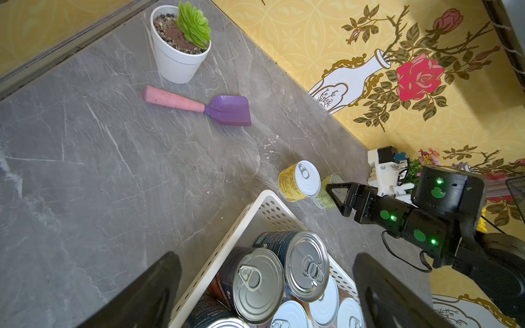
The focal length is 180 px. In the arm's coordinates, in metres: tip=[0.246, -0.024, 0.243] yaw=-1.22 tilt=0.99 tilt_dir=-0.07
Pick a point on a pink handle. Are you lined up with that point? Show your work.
Pink handle: pixel (155, 96)
Going straight down, the gripper lands at: (181, 248)
Error right in the picture: about -0.080 m
Error up in the picture: about 0.218 m
Picture right, in the arm's axes = (cos(yaw), sin(yaw)) = (cos(-1.22), sin(-1.22)) = (0.344, -0.939)
Picture up, in the arm's axes = (-sin(yaw), cos(yaw)) = (0.939, 0.344)
Move = error right * picture right + error up * picture up = -0.080 * (0.344, -0.939) + 0.218 * (0.939, 0.344) = (0.177, 0.150) m
Target = tip + move = (0.246, -0.024) + (0.177, 0.150) = (0.423, 0.126) m
Length of the move = sqrt(0.177^2 + 0.150^2) = 0.232 m
Lined up (within 0.02 m)? 0.232 >= 0.02, so no
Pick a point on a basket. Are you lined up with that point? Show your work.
Basket: pixel (265, 215)
Going straight down, the gripper lands at: (181, 248)
Error right in the picture: about 0.141 m
Error up in the picture: about 0.053 m
Picture right, in the arm's axes = (cos(yaw), sin(yaw)) = (cos(-1.22), sin(-1.22)) = (0.344, -0.939)
Picture up, in the arm's axes = (-sin(yaw), cos(yaw)) = (0.939, 0.344)
Move = error right * picture right + error up * picture up = 0.141 * (0.344, -0.939) + 0.053 * (0.939, 0.344) = (0.098, -0.114) m
Target = tip + move = (0.246, -0.024) + (0.098, -0.114) = (0.344, -0.138) m
Length of the move = sqrt(0.098^2 + (-0.114)^2) = 0.150 m
Lined up (within 0.02 m)? 0.150 >= 0.02, so no
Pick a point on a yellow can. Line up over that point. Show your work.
Yellow can: pixel (299, 179)
Going straight down, the gripper lands at: (181, 248)
Error right in the picture: about 0.201 m
Error up in the picture: about 0.120 m
Picture right, in the arm's axes = (cos(yaw), sin(yaw)) = (cos(-1.22), sin(-1.22)) = (0.344, -0.939)
Picture up, in the arm's axes = (-sin(yaw), cos(yaw)) = (0.939, 0.344)
Move = error right * picture right + error up * picture up = 0.201 * (0.344, -0.939) + 0.120 * (0.939, 0.344) = (0.182, -0.147) m
Target = tip + move = (0.246, -0.024) + (0.182, -0.147) = (0.428, -0.171) m
Length of the move = sqrt(0.182^2 + (-0.147)^2) = 0.234 m
Lined up before the move (within 0.02 m)? 0.234 >= 0.02, so no
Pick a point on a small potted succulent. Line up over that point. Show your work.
Small potted succulent: pixel (181, 37)
Going straight down, the gripper lands at: (181, 248)
Error right in the picture: about -0.063 m
Error up in the picture: about 0.300 m
Picture right, in the arm's axes = (cos(yaw), sin(yaw)) = (cos(-1.22), sin(-1.22)) = (0.344, -0.939)
Picture up, in the arm's axes = (-sin(yaw), cos(yaw)) = (0.939, 0.344)
Move = error right * picture right + error up * picture up = -0.063 * (0.344, -0.939) + 0.300 * (0.939, 0.344) = (0.260, 0.162) m
Target = tip + move = (0.246, -0.024) + (0.260, 0.162) = (0.506, 0.138) m
Length of the move = sqrt(0.260^2 + 0.162^2) = 0.306 m
Lined up before the move (within 0.02 m)? 0.306 >= 0.02, so no
